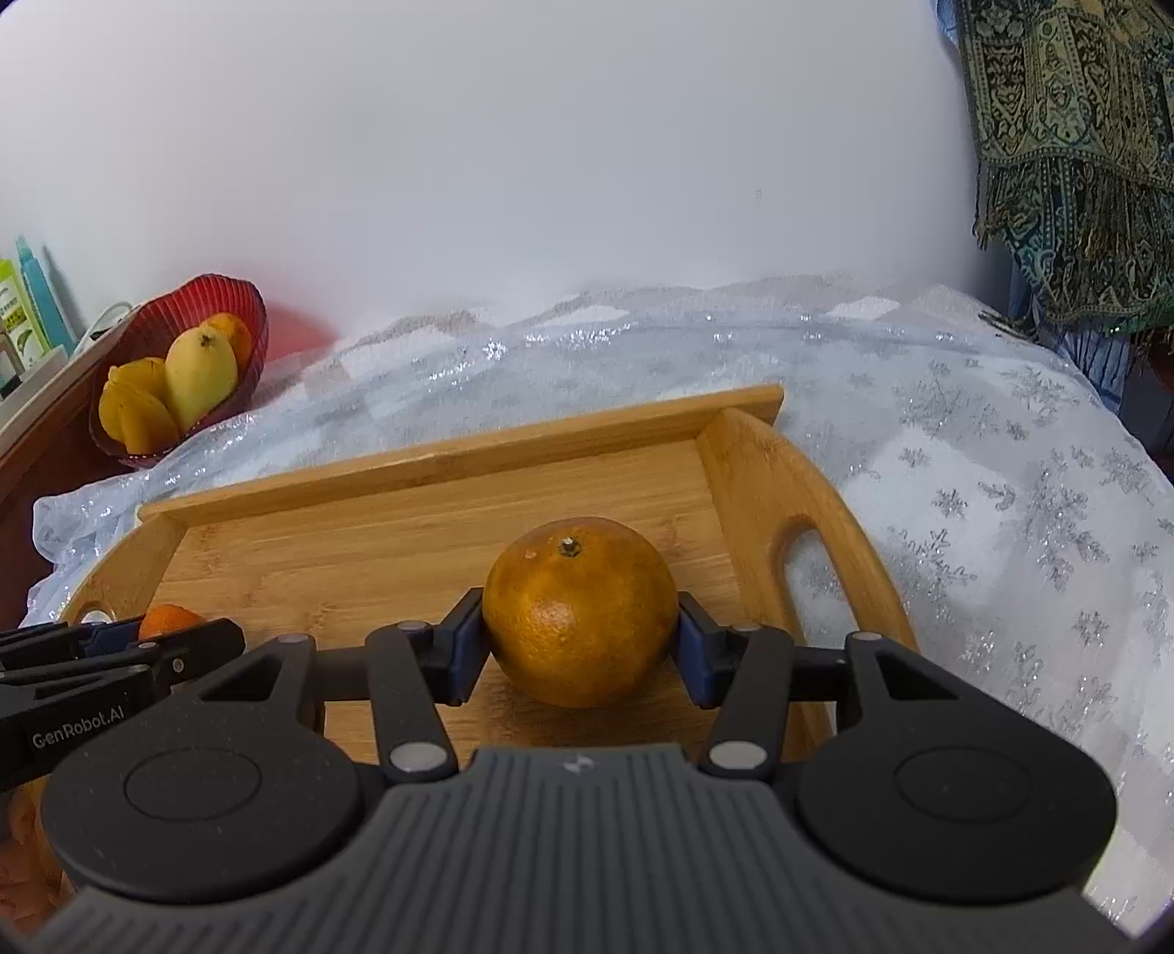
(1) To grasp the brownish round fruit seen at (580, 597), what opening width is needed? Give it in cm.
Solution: approx. 4.5 cm
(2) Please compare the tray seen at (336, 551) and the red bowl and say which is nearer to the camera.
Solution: the tray
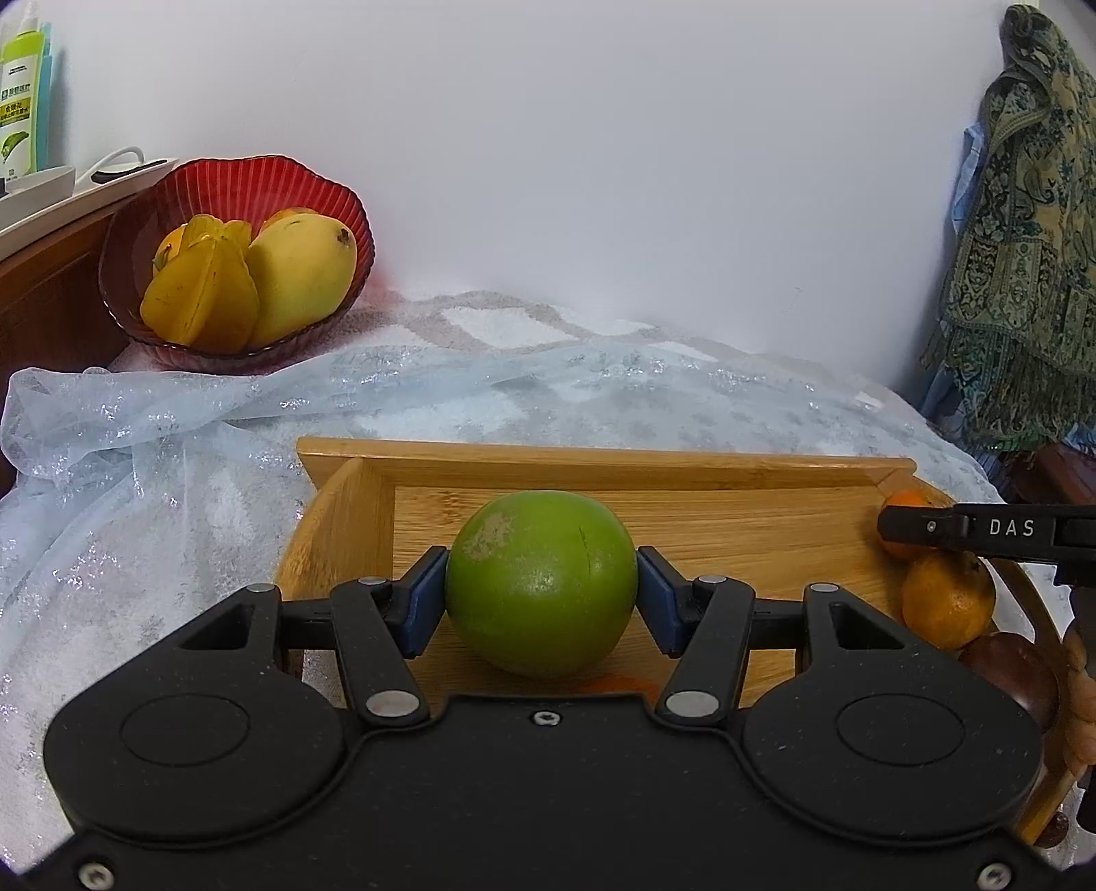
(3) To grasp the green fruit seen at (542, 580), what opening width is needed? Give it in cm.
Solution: approx. 5.0 cm
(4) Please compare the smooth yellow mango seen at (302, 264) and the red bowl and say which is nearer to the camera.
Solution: the smooth yellow mango
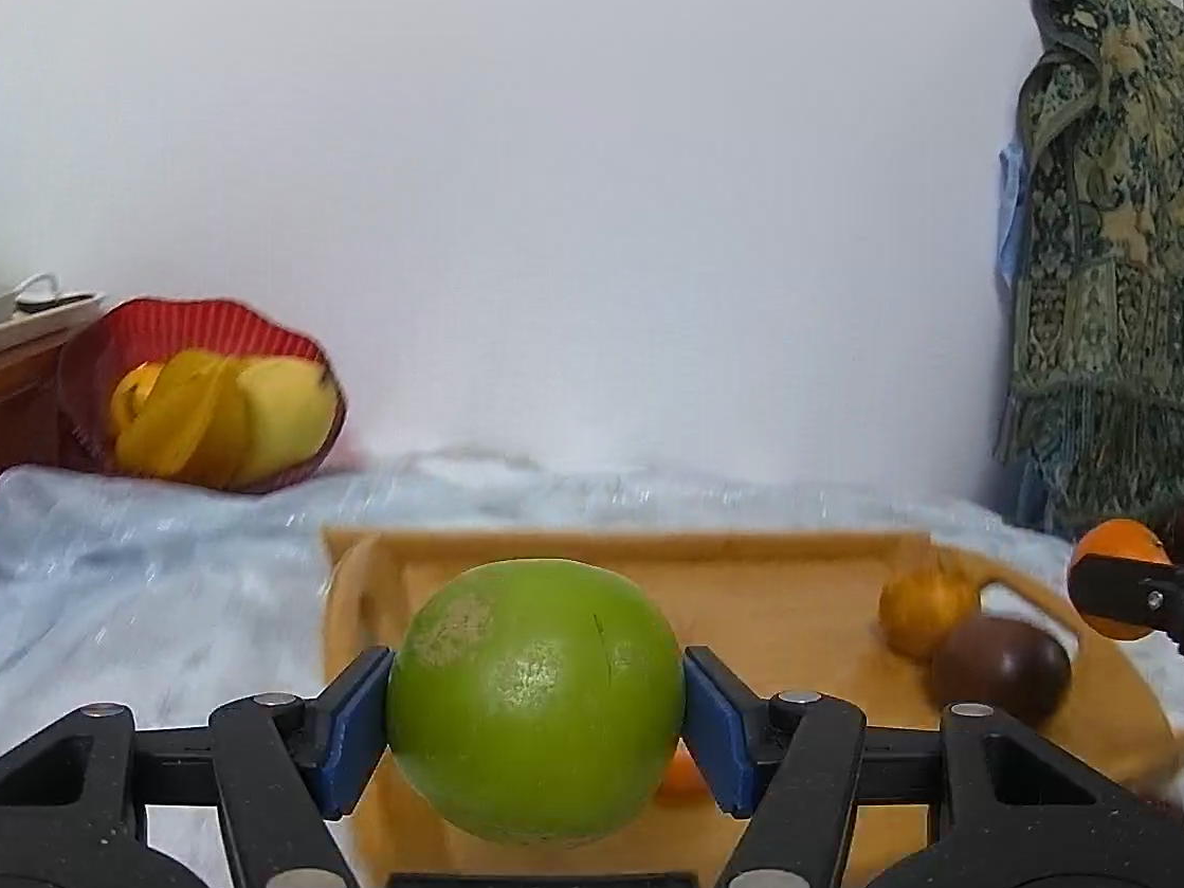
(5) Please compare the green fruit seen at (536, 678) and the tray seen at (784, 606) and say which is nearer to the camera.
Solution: the green fruit
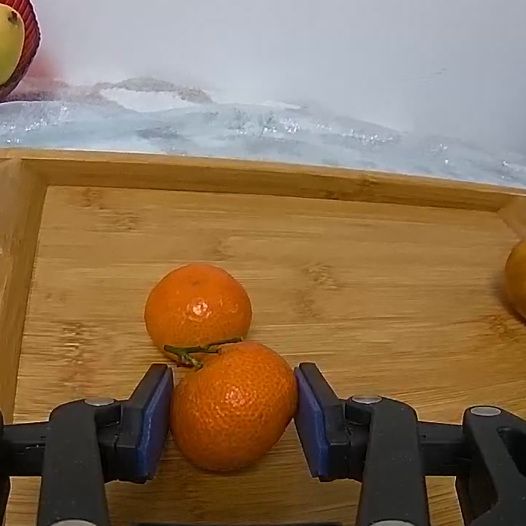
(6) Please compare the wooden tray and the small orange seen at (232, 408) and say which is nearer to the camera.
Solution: the small orange
